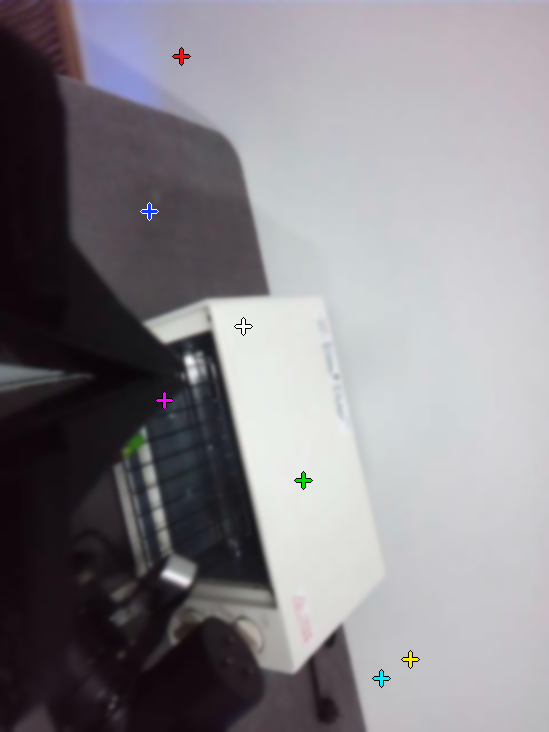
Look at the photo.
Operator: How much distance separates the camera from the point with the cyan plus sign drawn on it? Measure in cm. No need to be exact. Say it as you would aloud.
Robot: Ninety centimetres.
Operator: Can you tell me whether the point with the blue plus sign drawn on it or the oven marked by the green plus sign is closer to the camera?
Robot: The oven marked by the green plus sign.
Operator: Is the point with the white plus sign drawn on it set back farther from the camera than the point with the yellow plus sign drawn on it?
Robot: No.
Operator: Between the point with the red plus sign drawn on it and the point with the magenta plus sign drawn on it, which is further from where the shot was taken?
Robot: The point with the red plus sign drawn on it.
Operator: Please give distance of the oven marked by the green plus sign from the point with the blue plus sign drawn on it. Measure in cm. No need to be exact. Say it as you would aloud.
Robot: Forty-three centimetres.
